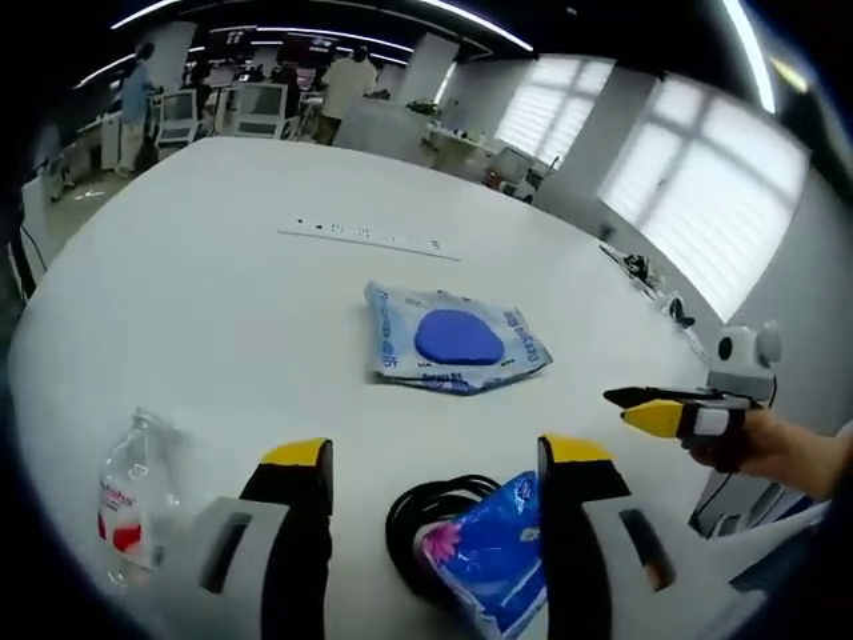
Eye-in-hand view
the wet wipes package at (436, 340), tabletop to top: 1 inch
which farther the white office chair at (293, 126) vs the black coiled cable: the white office chair
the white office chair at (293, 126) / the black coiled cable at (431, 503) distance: 114 inches
